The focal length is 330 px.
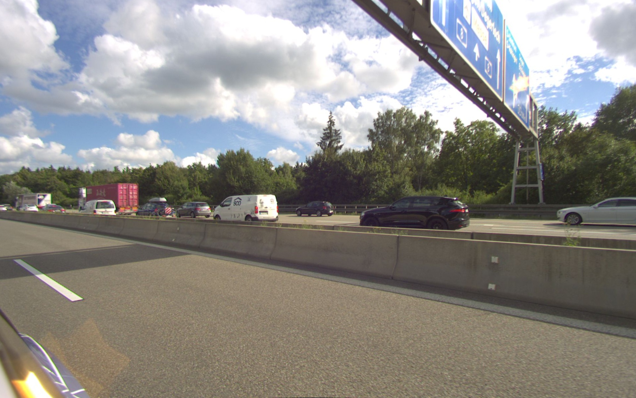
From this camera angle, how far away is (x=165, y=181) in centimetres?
7901

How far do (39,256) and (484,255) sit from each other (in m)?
11.7

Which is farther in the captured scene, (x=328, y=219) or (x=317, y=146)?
(x=317, y=146)

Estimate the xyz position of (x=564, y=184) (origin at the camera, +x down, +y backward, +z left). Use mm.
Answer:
(-1046, -26341, -20064)

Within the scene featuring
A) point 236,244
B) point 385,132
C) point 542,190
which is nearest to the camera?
point 236,244

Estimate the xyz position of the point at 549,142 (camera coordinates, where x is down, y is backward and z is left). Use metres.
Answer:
(-6.54, -40.15, -28.68)

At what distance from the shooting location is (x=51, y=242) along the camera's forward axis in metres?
13.2

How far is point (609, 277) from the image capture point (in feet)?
14.2

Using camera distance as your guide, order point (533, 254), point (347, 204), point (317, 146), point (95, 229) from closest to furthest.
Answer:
point (533, 254)
point (95, 229)
point (347, 204)
point (317, 146)

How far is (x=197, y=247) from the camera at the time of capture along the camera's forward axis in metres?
10.8

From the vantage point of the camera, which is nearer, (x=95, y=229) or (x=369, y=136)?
(x=95, y=229)

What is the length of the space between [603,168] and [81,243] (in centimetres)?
3398

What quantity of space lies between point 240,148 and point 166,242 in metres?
50.6

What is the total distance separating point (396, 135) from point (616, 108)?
1193 inches

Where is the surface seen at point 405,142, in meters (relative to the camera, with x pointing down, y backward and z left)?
(-8.97, -55.48, -15.46)

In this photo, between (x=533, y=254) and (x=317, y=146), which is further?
(x=317, y=146)

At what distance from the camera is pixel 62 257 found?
31.0 feet

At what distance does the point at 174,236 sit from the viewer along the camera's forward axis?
12.1 metres

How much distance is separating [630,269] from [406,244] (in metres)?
3.06

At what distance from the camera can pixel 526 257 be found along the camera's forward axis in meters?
4.96

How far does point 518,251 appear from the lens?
507cm

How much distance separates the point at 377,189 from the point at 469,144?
72.8 ft

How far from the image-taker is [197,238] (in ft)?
36.7
